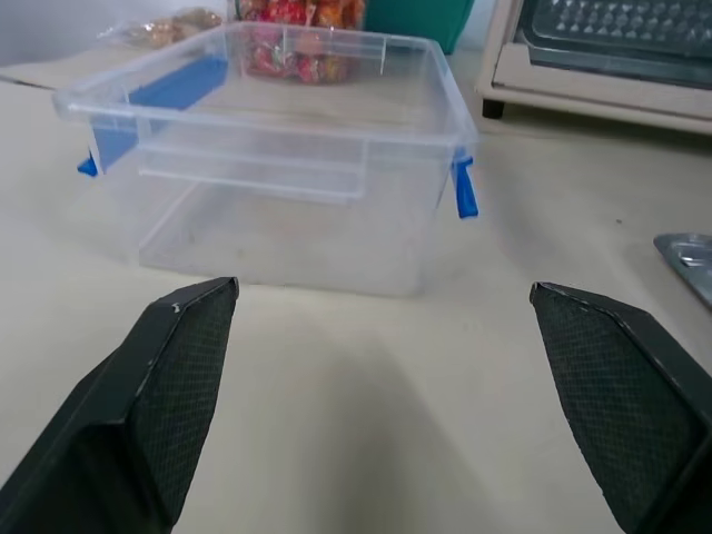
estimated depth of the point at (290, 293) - 0.169 m.
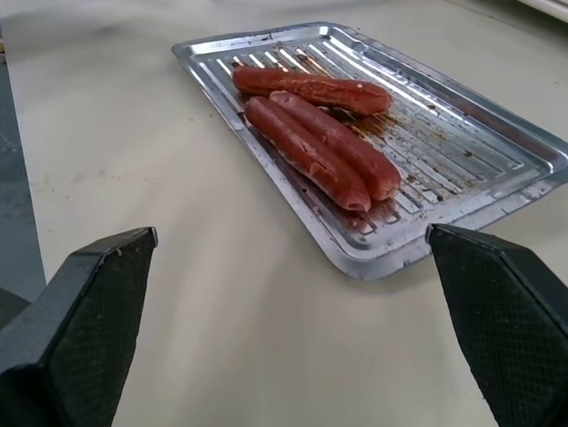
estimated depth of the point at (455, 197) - 0.180 m.
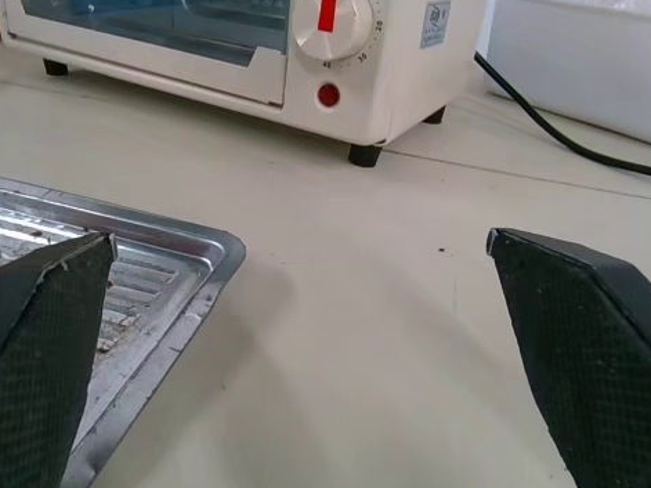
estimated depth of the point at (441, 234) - 0.267 m.
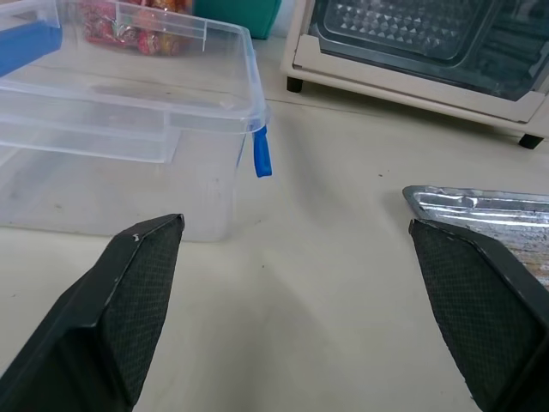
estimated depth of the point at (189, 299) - 0.131 m.
